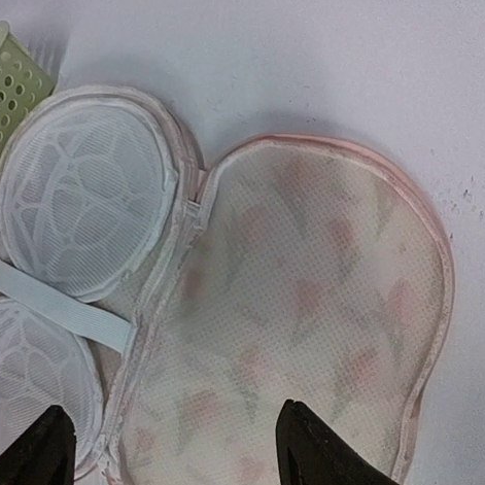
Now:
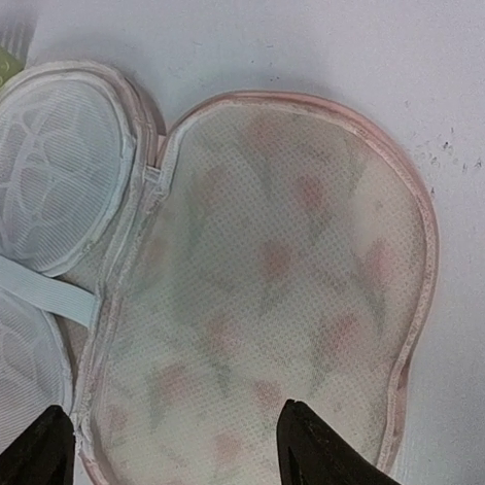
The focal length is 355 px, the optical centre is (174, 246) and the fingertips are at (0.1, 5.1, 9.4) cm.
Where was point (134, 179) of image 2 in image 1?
[176, 214]
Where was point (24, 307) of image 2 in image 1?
[54, 329]
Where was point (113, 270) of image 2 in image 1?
[150, 299]
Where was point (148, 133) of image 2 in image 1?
[190, 168]
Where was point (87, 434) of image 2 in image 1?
[114, 454]
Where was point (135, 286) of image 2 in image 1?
[170, 316]
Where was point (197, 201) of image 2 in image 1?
[235, 238]
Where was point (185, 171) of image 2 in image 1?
[224, 207]
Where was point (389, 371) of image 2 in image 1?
[404, 401]
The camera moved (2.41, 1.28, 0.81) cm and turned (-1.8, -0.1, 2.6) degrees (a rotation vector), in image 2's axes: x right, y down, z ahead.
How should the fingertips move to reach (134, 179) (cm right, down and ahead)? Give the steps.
In image 1: (176, 214)
Lens distortion: small
With the camera's turn undone = (176, 214) rotated by (1.8, 0.1, -2.6) degrees = (175, 203)
Parallax in x = 175 - 134 = 41 px
Pixels from centre = 175 - 174 = 1 px
Depth = (focal length * move right - pixels from centre * move ahead) / parallax = (355 * 2.41 - 1 * 0.81) / 41 = (855.55 - 0.81) / 41 = 854.74 / 41 = 20.8 cm
Right of the camera = (x - centre x) * depth / focal length = (134 - 174) * 20.8 / 355 = -2.3 cm
Down from the camera = (y - centre y) * depth / focal length = (179 - 246) * 20.8 / 355 = -3.9 cm
From the fingertips = (right, down, depth) - fingertips = (-2.3, -3.9, 20.8) - (0.1, 5.1, 9.4) = (-2.4, -9.0, 11.4) cm
Is that point where the fingertips would close? no
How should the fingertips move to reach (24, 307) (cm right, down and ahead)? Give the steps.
In image 1: (54, 329)
Lens distortion: too large to triangulate
Estimated depth: about 24.3 cm
Right of the camera: about -11.1 cm
Down from the camera: about 4.5 cm
From the fingertips = (right, down, depth) - fingertips = (-11.1, 4.5, 24.3) - (0.1, 5.1, 9.4) = (-11.2, -0.6, 14.9) cm
Is that point where the fingertips would close? no
